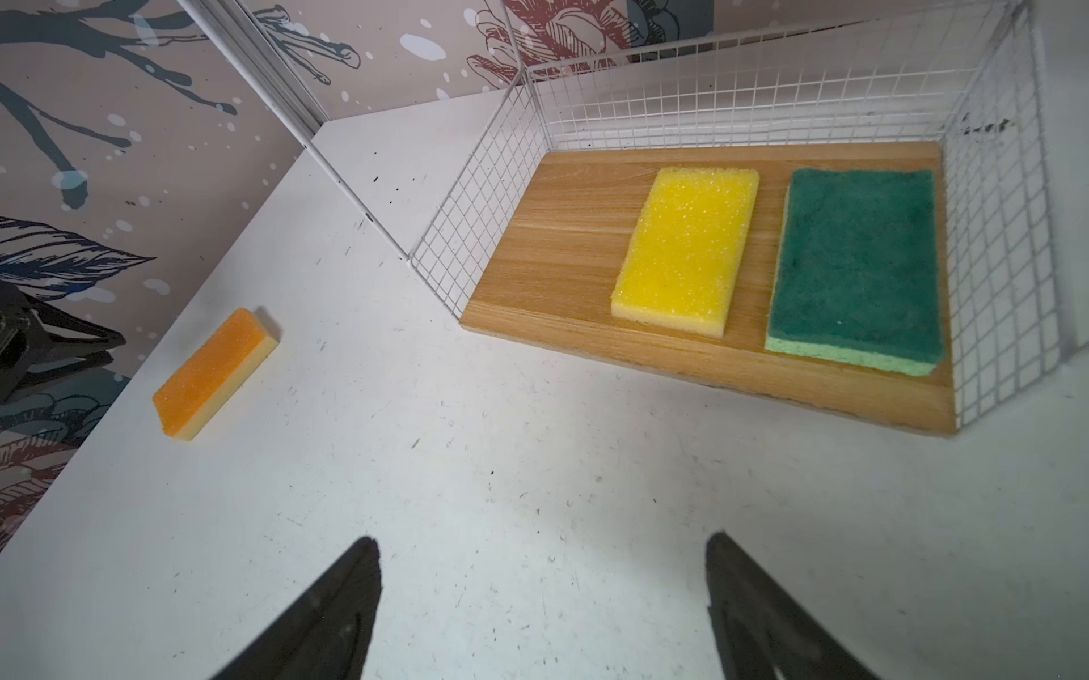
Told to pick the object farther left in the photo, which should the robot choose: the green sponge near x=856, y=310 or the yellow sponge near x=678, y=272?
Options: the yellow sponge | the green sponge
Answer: the yellow sponge
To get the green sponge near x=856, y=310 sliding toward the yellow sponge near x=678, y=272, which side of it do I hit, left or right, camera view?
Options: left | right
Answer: right
